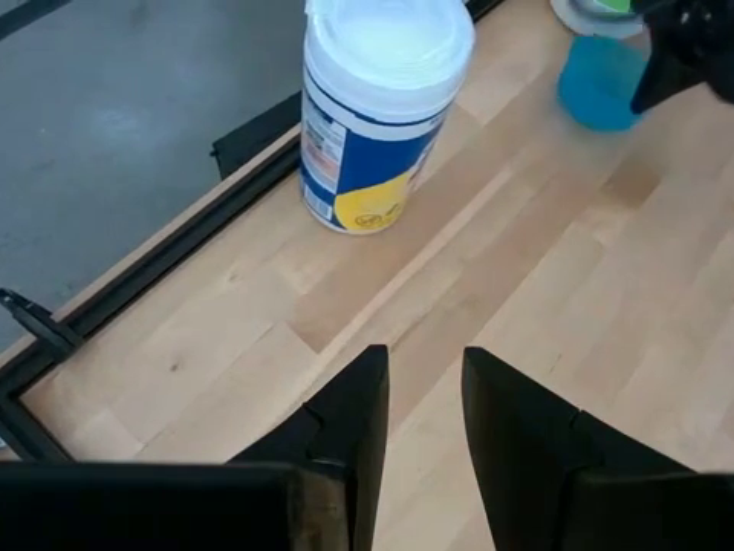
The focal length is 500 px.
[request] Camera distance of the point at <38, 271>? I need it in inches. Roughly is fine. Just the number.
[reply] 51
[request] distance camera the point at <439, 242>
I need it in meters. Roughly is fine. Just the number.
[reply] 0.50
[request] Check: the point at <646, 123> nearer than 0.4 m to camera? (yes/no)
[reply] No.
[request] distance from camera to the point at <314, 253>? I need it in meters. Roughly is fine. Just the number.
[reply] 0.47
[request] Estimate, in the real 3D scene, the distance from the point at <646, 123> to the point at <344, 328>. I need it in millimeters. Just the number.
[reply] 452
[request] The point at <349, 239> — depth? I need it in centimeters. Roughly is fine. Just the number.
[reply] 48
